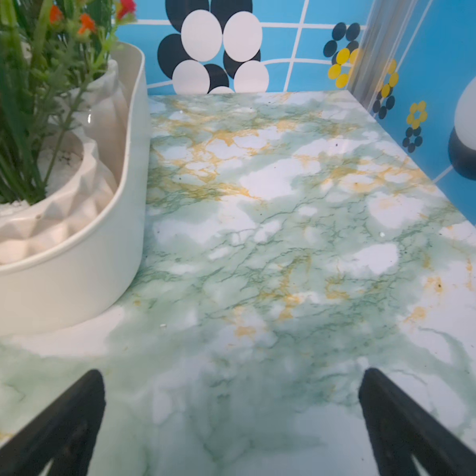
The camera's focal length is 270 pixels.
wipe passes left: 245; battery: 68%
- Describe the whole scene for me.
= A marbled surface in green, white and gold fills most of the view, with a cream container on the left holding white ridged pots and green plants with red and orange flowers. Behind it are blue walls decorated with white lines and black, white and yellow flower shapes. Two dark gripper fingers reach in from the bottom corners.
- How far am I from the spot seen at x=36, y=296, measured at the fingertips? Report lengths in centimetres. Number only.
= 9.7
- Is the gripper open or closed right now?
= It is open.
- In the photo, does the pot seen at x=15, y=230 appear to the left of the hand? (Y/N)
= Y.
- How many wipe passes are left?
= 245 wipe passes
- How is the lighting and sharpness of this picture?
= The scene is brightly lit, but the picture looks somewhat soft.
